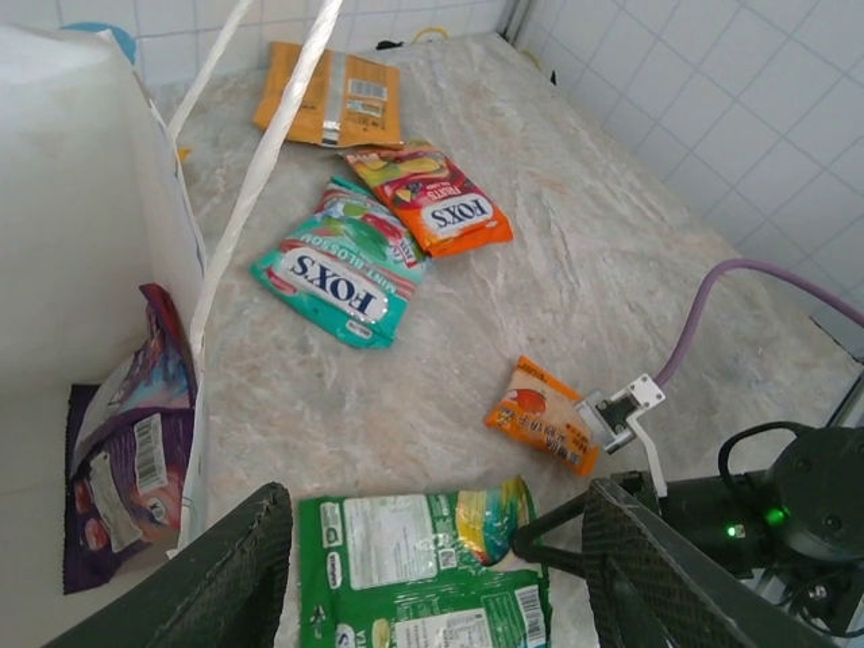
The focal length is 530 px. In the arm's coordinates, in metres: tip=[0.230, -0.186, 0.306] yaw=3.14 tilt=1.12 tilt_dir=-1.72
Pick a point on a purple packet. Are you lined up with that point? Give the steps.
Purple packet: at (130, 425)
Going straight down, the gripper lands at: (298, 642)
Gap right in the picture ≈ -0.105 m
Gap up in the picture ≈ 0.085 m
Picture right, in the arm's axes = (cos(yaw), sin(yaw)) = (cos(3.14), sin(3.14)) = (-1.000, 0.002)
Picture up, in the arm's axes = (-sin(yaw), cos(yaw)) = (-0.002, -1.000)
Move = gap right · picture right + gap up · picture up = -0.105 · (-1.000, 0.002) + 0.085 · (-0.002, -1.000) = (0.105, -0.085) m
Target = tip + move = (0.230, -0.186) + (0.105, -0.085) = (0.335, -0.271) m
Distance to move = √(0.105² + (-0.085)²) = 0.135 m
Lined up (within 0.02 m)? 0.135 ≥ 0.02, so no
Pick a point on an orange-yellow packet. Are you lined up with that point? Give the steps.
Orange-yellow packet: at (535, 412)
Going straight down, the gripper lands at: (298, 642)
Gap right in the picture ≈ 0.175 m
Gap up in the picture ≈ 0.173 m
Picture right, in the arm's axes = (cos(yaw), sin(yaw)) = (cos(3.14), sin(3.14)) = (-1.000, 0.002)
Picture up, in the arm's axes = (-sin(yaw), cos(yaw)) = (-0.002, -1.000)
Move = gap right · picture right + gap up · picture up = 0.175 · (-1.000, 0.002) + 0.173 · (-0.002, -1.000) = (-0.175, -0.173) m
Target = tip + move = (0.230, -0.186) + (-0.175, -0.173) = (0.055, -0.359) m
Distance to move = √((-0.175)² + (-0.173)²) = 0.246 m
Lined up (within 0.02 m)? 0.246 ≥ 0.02, so no
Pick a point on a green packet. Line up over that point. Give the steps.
Green packet: at (407, 570)
Going straight down, the gripper lands at: (298, 642)
Gap right in the picture ≈ 0.063 m
Gap up in the picture ≈ 0.041 m
Picture right, in the arm's axes = (cos(yaw), sin(yaw)) = (cos(3.14), sin(3.14)) = (-1.000, 0.002)
Picture up, in the arm's axes = (-sin(yaw), cos(yaw)) = (-0.002, -1.000)
Move = gap right · picture right + gap up · picture up = 0.063 · (-1.000, 0.002) + 0.041 · (-0.002, -1.000) = (-0.063, -0.041) m
Target = tip + move = (0.230, -0.186) + (-0.063, -0.041) = (0.167, -0.227) m
Distance to move = √((-0.063)² + (-0.041)²) = 0.075 m
Lined up before the move (within 0.02 m)? 0.075 ≥ 0.02, so no
